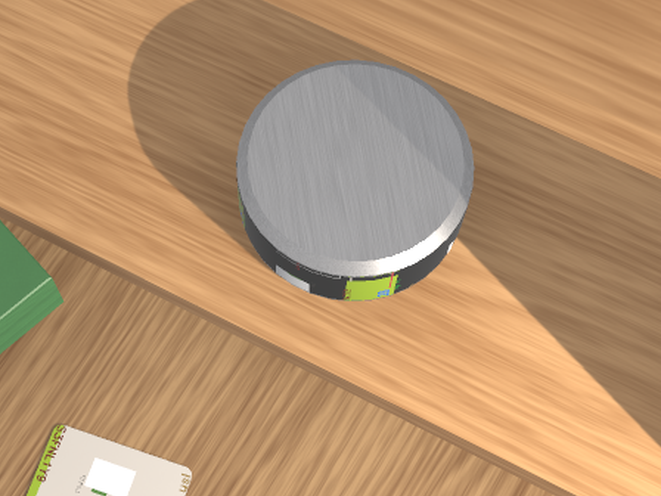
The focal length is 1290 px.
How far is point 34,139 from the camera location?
497 mm

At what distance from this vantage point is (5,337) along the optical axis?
47.1 centimetres

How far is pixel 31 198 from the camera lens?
48.8 centimetres

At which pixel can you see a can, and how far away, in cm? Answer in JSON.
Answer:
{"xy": [353, 179], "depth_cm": 45.7}

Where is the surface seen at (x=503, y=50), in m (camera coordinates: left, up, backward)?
(-0.031, 0.035, -0.234)

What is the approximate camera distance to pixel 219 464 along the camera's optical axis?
46.8 centimetres

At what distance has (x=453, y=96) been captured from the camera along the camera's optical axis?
50.9cm

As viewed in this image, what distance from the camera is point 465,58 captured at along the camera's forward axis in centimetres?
23.7

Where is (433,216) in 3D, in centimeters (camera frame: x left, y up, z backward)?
(-3.6, 1.1, -45.2)

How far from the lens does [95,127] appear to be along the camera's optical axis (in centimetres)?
49.9

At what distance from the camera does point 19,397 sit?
1.556 ft
